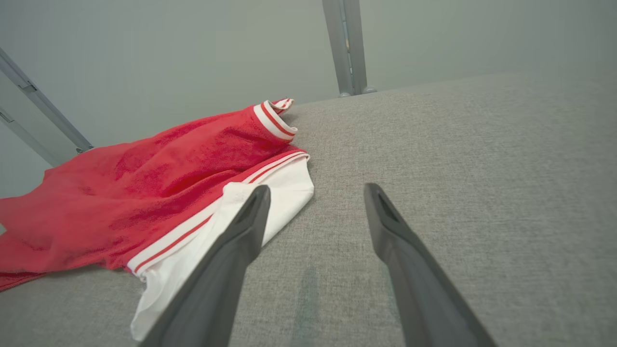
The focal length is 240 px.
Along the optical axis, the point at <146, 33> lies beyond the point at <272, 220> by 16.5 inches.
Weighing the point at <81, 221> against the point at <396, 331> for camera distance, the nearer is the point at <396, 331>.
Out of the point at <214, 206> and the point at <253, 230>, closest to the camera is the point at <253, 230>.
The point at <71, 223> appears at a camera distance of 7.4 inches.
A string stretched from the point at <71, 223> to the point at <81, 221> would measure 0.4 inches.
As the crow flies, the point at <272, 220> to the point at <396, 331> is 3.9 inches.
Between the point at <214, 206> and the point at <146, 33>, the distance is 25.3 inches.
